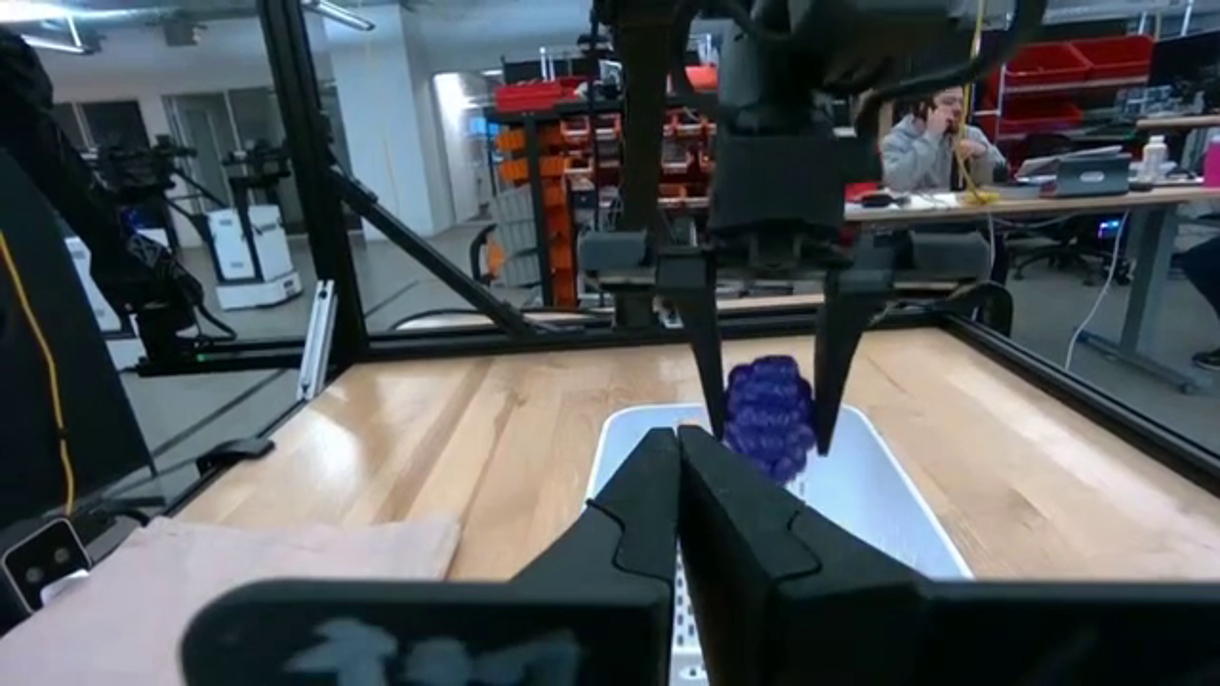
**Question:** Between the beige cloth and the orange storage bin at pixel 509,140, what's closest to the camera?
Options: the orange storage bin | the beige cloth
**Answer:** the beige cloth

